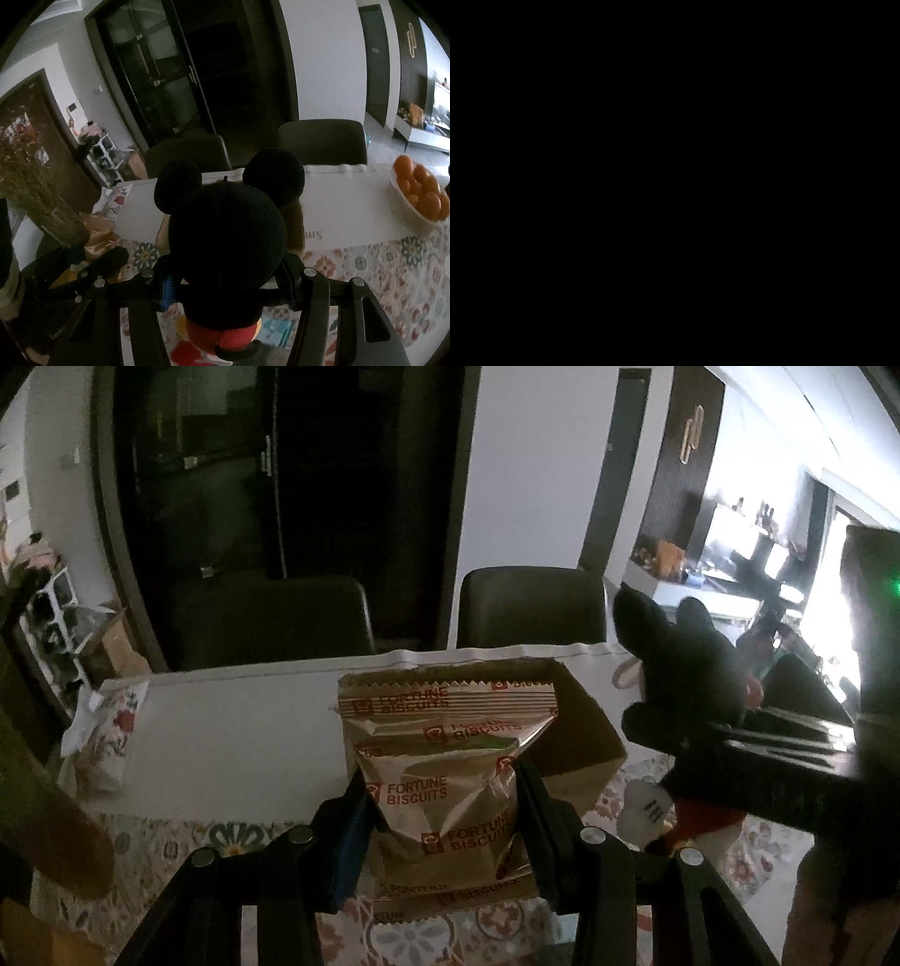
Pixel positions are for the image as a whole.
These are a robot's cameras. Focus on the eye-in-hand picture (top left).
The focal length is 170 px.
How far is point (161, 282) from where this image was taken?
0.071m

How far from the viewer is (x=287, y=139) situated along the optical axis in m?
0.549

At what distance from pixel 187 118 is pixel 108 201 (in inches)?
45.76

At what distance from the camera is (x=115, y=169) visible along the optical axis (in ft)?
5.195

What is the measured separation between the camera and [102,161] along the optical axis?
1545mm

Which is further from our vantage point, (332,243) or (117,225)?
(117,225)

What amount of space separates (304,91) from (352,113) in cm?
46.0

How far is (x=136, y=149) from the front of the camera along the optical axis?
163.7 centimetres

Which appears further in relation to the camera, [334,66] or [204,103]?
[204,103]

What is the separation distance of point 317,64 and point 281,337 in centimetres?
139.0

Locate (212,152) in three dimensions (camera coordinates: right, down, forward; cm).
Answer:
(-5.5, -14.8, 60.5)

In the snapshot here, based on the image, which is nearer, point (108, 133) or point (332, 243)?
point (332, 243)

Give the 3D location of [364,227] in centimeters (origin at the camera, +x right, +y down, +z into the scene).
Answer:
(34.1, 8.4, 33.0)

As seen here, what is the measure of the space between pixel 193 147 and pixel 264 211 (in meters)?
0.583

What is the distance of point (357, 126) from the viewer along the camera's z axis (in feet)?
1.556

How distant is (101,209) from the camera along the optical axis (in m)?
0.553

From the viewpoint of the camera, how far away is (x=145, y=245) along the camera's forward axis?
0.460 m
